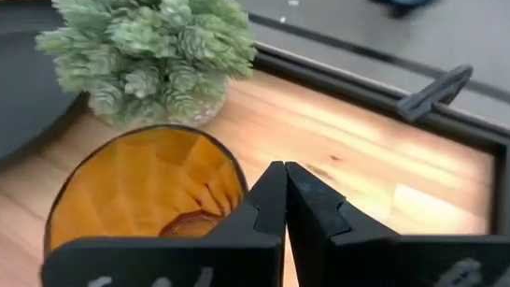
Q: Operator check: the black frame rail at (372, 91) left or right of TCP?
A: right
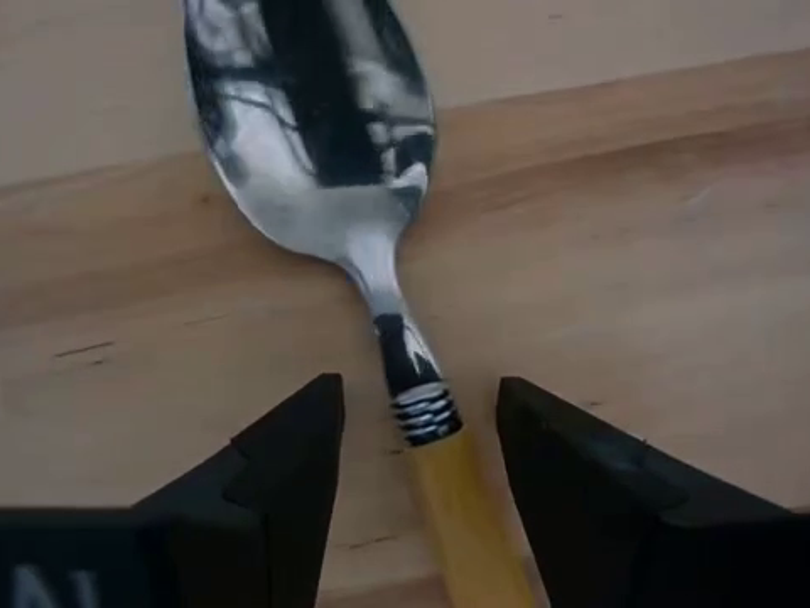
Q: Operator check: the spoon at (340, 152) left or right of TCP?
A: left
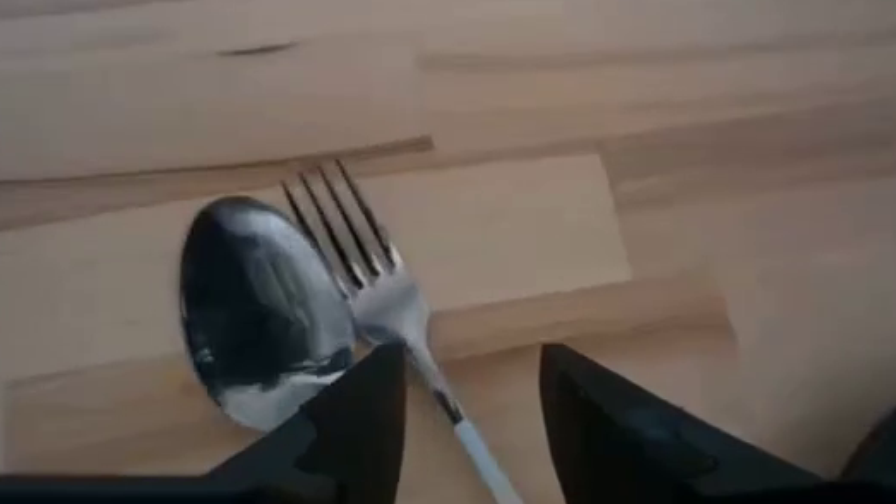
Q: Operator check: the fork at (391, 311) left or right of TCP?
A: left
